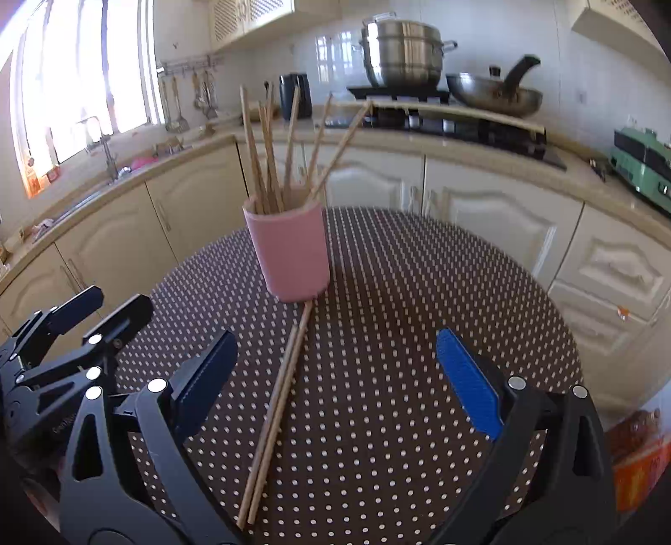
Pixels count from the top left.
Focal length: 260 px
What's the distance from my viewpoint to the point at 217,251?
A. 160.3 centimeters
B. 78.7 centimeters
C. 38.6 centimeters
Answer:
C
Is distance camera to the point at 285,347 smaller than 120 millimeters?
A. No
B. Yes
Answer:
A
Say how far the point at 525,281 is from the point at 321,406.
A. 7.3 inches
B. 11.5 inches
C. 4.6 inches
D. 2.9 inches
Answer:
B
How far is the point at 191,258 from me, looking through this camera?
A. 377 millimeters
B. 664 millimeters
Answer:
A
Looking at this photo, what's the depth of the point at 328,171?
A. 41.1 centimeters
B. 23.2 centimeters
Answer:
B
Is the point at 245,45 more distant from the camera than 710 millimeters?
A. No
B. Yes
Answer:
B
